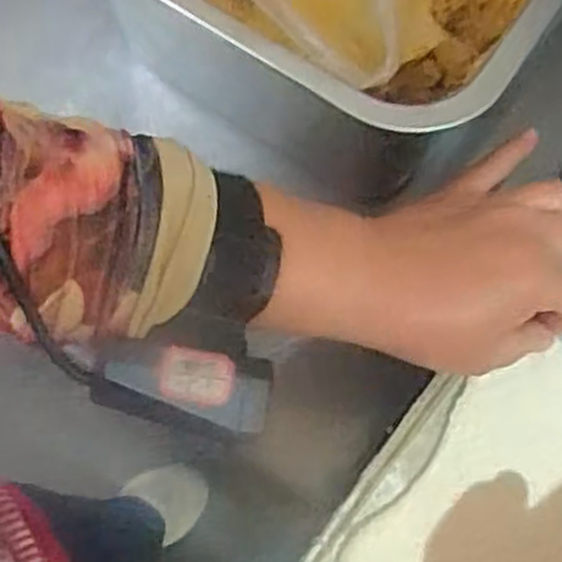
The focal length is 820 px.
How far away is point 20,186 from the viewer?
289 mm

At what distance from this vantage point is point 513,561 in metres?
0.396

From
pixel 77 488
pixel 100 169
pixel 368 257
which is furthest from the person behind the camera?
pixel 77 488

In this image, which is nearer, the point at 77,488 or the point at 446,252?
the point at 446,252

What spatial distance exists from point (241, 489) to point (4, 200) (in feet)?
3.127

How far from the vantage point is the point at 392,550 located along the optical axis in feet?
1.292

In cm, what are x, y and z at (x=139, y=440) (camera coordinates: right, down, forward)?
(-20.4, 22.7, 120.4)

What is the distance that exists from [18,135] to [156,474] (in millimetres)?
963

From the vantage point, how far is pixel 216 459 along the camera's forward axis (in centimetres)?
118.3

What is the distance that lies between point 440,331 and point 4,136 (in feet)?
0.645

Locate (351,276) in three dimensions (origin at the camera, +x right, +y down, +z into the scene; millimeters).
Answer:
(29, -2, 353)

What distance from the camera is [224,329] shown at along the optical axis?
0.336 meters

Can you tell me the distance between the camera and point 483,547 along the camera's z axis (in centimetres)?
40.0

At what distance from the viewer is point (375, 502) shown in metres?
0.403

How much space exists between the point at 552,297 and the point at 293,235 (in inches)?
4.74

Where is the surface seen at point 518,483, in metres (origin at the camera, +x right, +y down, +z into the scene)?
(0.111, 0.094, 0.407)

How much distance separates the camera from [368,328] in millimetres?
359

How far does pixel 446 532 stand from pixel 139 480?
0.857 meters

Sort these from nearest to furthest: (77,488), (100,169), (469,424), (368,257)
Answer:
(100,169)
(368,257)
(469,424)
(77,488)

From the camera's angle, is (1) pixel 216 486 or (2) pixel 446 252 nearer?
(2) pixel 446 252

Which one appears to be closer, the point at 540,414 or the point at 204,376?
the point at 204,376

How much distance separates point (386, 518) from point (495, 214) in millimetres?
149

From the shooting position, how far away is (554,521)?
0.399 metres
